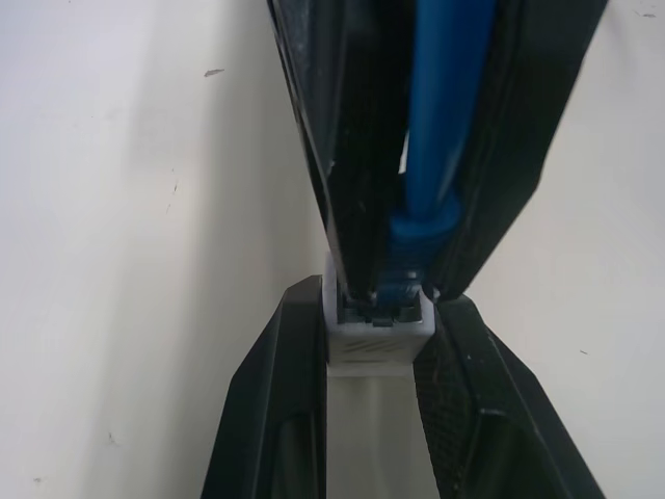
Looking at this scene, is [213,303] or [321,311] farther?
[213,303]

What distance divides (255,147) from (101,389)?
0.281ft

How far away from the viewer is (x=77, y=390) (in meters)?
0.11

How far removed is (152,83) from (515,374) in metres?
0.15

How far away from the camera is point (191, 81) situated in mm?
150

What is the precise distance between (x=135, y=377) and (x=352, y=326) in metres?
0.07

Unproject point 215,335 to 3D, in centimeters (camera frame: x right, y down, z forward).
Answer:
(-3.2, 2.3, 11.2)

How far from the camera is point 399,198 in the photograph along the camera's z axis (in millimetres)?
54

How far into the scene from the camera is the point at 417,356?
0.08 m

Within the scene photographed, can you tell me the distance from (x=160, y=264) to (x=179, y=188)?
27 mm

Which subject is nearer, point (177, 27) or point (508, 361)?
point (508, 361)

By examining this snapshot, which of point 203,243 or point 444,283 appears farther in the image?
point 203,243

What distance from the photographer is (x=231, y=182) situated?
13.3 centimetres

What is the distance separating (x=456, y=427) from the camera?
64mm

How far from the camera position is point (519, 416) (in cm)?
5.9

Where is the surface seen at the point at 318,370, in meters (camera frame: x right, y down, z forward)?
(-0.002, 0.019, 0.064)

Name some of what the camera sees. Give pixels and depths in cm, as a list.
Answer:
- white coupler (374, 348): 8.1 cm

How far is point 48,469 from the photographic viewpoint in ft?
0.33
